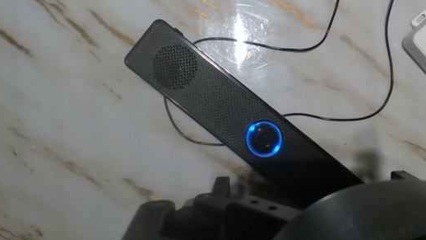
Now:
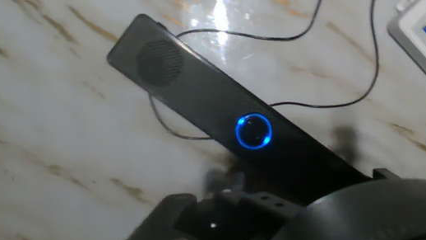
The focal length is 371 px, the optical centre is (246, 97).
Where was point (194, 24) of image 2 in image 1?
[210, 32]
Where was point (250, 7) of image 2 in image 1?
[265, 17]
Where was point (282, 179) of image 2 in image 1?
[290, 188]
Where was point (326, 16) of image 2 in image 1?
[340, 28]
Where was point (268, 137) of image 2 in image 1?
[278, 145]
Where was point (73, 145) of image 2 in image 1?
[87, 145]
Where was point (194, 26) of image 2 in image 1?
[210, 34]
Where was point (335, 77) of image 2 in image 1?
[347, 89]
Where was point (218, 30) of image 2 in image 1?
[233, 39]
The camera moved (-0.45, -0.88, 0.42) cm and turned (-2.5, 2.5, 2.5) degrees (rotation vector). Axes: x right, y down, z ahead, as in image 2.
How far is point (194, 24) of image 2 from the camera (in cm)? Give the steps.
In image 1: (210, 32)
Lens distortion: small
With the camera's turn undone = (210, 32) rotated by (2.5, -2.5, -2.5) degrees = (190, 17)
Disparity in y = 17 - 24 = -7 px, too small to triangulate
Depth by eye ≈ 41.9 cm
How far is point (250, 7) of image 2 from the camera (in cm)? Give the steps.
In image 1: (265, 17)
Lens distortion: small
With the camera's turn undone = (265, 17) rotated by (2.5, -2.5, -2.5) degrees = (245, 0)
Disparity in y = 0 - 7 = -7 px, too small to triangulate
Depth by eye ≈ 42.0 cm
